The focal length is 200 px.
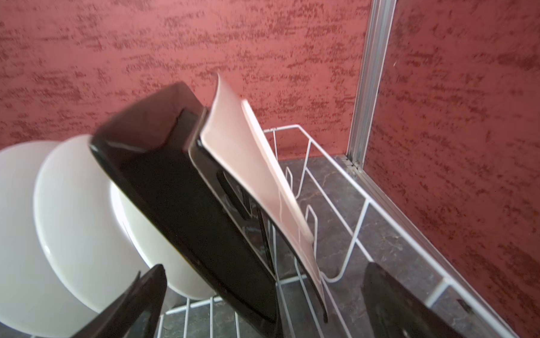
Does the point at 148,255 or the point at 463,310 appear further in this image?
the point at 463,310

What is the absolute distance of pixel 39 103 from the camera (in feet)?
1.290

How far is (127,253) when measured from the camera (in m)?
0.163

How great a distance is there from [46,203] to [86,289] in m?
0.065

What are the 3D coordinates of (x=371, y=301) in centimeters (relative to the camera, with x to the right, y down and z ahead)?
(4.3, 5.3, 9.1)

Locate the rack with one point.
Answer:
(360,223)

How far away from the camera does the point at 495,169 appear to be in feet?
0.839

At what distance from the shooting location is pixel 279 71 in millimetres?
428

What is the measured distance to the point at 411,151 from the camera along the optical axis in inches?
14.96

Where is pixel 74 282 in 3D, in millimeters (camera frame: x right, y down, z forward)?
(-136, 73, 137)

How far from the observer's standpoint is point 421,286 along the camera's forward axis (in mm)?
254

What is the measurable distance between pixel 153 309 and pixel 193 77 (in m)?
0.413

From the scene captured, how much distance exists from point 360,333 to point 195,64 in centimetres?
46.7

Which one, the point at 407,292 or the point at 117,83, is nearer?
the point at 407,292

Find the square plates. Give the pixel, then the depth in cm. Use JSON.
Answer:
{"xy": [180, 189], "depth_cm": 10.8}

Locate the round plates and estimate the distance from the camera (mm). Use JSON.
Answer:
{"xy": [70, 210], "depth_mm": 147}

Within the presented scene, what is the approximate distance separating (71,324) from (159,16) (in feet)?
1.386

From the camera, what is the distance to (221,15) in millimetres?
362

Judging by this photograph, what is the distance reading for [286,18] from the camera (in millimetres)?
382

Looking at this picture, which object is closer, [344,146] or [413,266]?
[413,266]
